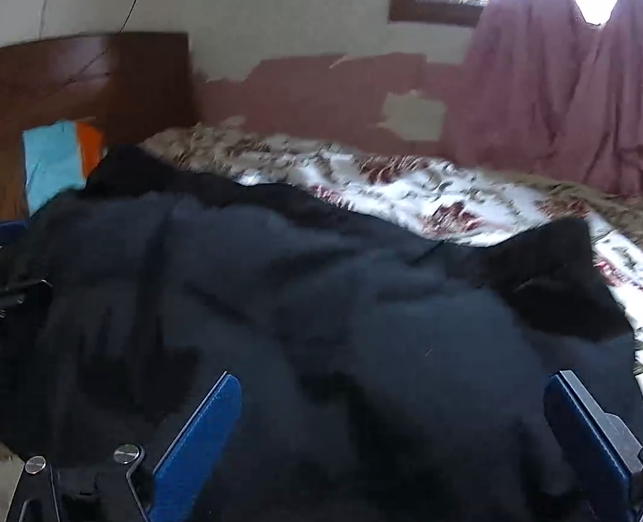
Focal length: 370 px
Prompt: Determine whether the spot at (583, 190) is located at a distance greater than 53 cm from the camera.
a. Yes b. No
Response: a

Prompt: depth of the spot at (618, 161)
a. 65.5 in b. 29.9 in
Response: b

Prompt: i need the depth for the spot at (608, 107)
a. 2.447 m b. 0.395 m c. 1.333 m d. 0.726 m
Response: d

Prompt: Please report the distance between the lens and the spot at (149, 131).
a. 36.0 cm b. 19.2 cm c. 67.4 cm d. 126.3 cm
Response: d

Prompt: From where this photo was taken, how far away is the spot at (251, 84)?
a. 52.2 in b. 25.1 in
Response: a

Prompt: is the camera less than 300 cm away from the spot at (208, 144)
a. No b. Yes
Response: b

